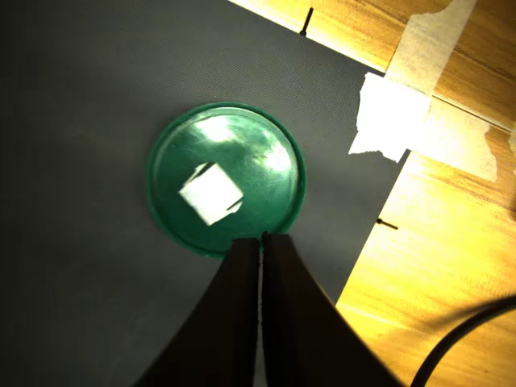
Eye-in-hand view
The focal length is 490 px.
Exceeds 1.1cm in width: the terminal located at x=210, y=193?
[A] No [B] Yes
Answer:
[B] Yes
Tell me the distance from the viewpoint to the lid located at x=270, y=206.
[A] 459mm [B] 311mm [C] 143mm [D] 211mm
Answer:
[D] 211mm
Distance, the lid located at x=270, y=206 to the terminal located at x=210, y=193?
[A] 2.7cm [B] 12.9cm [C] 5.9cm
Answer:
[A] 2.7cm
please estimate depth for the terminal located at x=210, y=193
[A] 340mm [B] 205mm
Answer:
[B] 205mm
